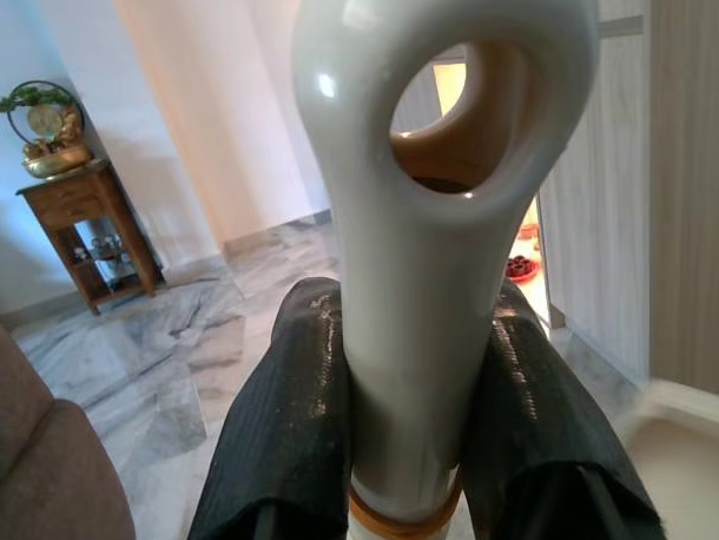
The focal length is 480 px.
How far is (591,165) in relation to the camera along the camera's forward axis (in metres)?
0.900

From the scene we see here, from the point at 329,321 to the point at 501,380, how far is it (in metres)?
0.026

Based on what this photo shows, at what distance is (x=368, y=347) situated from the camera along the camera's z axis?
6.5cm

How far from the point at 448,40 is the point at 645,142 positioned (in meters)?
0.829

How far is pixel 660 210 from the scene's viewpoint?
78.1 centimetres

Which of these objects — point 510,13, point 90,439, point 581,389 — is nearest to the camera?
point 510,13

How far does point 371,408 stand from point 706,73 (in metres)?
0.879

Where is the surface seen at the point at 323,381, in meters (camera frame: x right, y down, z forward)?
(-0.005, 0.015, 0.064)

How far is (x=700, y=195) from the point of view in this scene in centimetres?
78.1

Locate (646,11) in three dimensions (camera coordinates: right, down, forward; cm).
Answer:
(41.6, -37.5, 68.8)

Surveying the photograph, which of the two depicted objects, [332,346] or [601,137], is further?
[601,137]

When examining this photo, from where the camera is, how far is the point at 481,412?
68mm

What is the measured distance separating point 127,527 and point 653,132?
113.7cm

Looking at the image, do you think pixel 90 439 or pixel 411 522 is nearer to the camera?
pixel 411 522

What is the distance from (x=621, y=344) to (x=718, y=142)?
17.20 inches

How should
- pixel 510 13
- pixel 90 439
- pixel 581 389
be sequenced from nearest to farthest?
pixel 510 13 < pixel 581 389 < pixel 90 439

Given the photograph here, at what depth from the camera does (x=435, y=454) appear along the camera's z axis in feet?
0.244

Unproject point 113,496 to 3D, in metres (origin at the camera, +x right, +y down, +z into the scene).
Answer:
(-0.440, 0.407, 0.864)

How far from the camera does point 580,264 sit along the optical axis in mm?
1064

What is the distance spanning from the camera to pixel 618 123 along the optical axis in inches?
31.19

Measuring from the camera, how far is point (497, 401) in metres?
0.065

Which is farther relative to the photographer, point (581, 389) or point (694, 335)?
point (694, 335)
